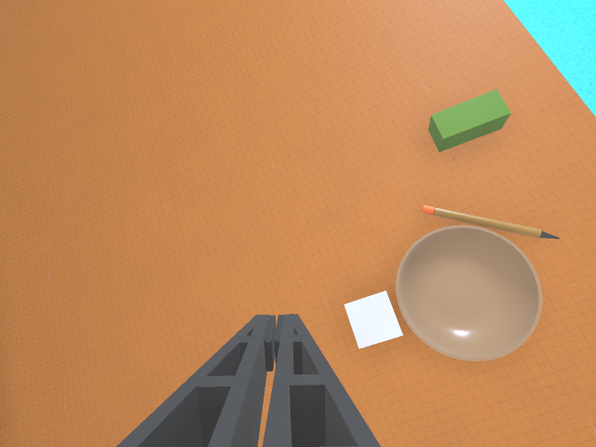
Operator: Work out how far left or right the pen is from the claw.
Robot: right 0.214 metres
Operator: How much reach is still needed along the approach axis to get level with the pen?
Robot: around 0.268 metres
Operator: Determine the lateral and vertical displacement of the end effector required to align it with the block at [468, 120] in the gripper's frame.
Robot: right 0.196 metres, up 0.092 metres
